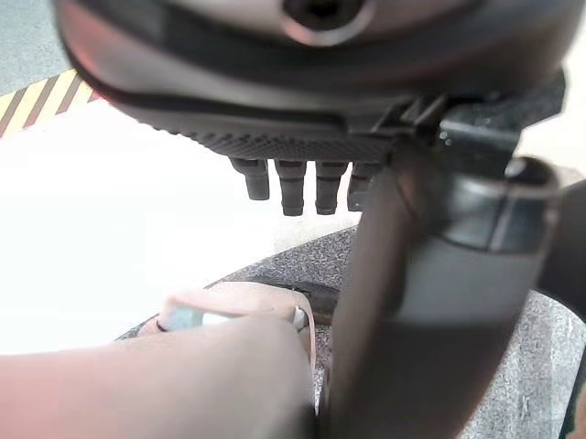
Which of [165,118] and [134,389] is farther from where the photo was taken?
[134,389]

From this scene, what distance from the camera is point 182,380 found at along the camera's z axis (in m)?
0.10

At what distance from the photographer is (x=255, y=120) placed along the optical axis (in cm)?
6.4

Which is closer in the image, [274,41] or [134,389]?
[274,41]

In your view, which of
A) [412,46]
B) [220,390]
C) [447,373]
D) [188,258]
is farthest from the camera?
[188,258]

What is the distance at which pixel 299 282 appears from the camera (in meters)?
0.51

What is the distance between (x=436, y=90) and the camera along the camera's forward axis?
2.16 inches

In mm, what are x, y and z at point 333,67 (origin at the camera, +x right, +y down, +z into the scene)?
(5, -30, 52)

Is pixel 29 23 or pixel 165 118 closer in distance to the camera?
pixel 165 118

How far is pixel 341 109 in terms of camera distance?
0.06 meters

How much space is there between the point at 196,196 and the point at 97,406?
479 millimetres

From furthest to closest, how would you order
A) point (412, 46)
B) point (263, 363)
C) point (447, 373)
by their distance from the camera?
point (263, 363) > point (447, 373) > point (412, 46)

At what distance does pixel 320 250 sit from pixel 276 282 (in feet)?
0.33

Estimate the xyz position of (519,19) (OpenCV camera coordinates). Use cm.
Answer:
(3.6, -3.5, 4.6)

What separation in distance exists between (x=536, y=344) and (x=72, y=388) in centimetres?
72.0

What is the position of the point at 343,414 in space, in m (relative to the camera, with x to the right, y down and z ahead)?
(0.011, 0.054, 0.081)

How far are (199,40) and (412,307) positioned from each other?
0.07 meters

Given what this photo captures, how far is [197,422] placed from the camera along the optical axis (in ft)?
0.27

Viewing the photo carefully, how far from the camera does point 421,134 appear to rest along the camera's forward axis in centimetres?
6.1

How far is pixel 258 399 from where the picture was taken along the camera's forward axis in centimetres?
10.3

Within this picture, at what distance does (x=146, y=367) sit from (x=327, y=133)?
10.3cm

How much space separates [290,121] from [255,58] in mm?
15

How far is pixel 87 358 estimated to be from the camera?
0.10 metres
